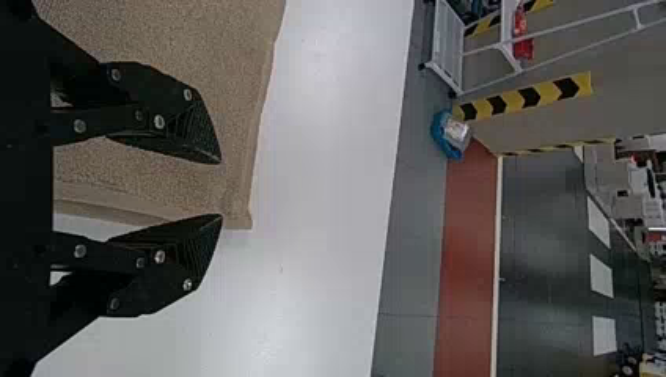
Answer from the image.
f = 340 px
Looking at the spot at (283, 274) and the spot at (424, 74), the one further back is the spot at (424, 74).
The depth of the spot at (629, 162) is 5.76 m.
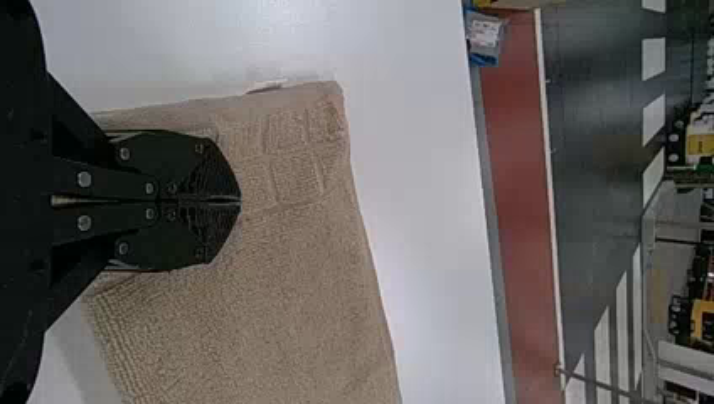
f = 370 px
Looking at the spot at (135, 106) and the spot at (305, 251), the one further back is the spot at (305, 251).
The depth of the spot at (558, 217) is 2.78 m.
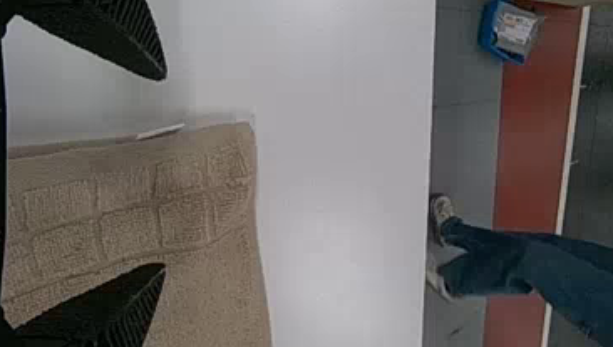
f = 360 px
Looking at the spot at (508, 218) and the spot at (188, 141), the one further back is the spot at (508, 218).
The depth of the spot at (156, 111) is 0.21 m.
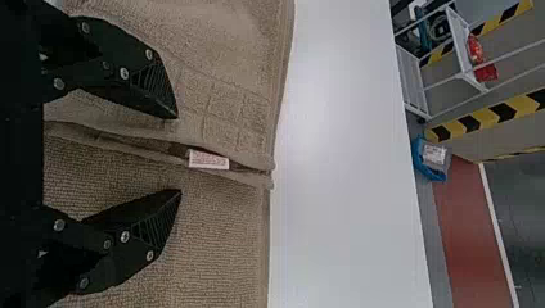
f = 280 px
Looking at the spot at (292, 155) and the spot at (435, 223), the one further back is the spot at (435, 223).
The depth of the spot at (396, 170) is 0.36 m.
